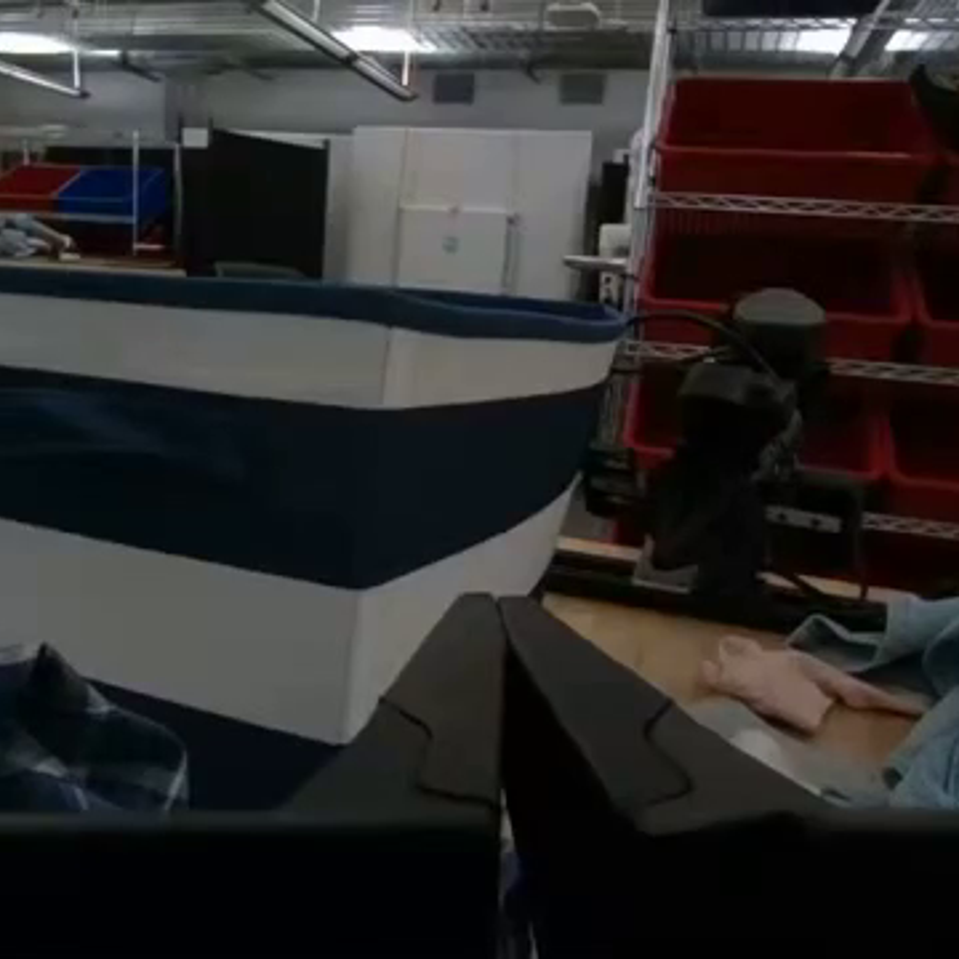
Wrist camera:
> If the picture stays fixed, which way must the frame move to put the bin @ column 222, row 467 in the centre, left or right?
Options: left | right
left
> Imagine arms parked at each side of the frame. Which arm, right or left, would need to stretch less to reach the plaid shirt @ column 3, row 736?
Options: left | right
left
